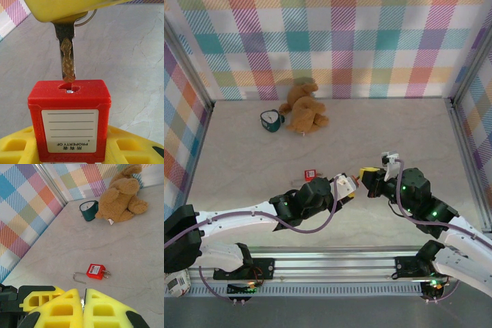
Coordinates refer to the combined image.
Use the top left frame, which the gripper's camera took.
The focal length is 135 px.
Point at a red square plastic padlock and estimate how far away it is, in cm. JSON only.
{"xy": [69, 113], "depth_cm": 6.2}
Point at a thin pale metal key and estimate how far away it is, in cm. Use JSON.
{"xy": [66, 58], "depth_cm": 6.8}
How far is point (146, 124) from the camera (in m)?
0.237
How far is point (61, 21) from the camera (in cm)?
6.1
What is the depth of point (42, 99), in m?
0.061
